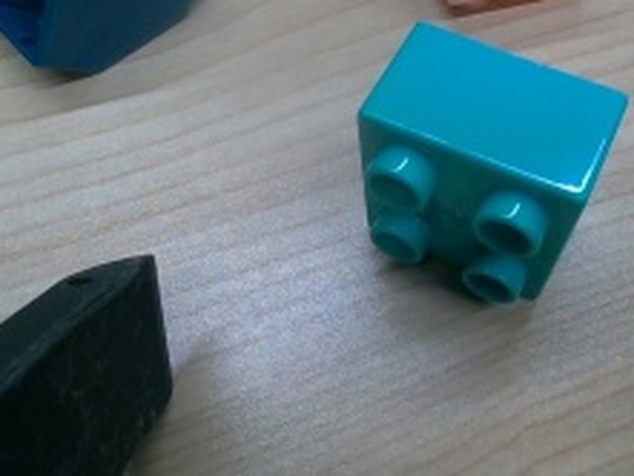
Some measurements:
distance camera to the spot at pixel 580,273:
10 cm.
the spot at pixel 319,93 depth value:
13 cm.
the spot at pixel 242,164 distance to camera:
12 cm.
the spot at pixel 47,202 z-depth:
12 cm.
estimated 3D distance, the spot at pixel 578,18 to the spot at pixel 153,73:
9 cm.
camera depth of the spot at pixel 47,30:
12 cm.
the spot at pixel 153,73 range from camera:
13 cm.
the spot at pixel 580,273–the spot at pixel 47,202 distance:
10 cm.
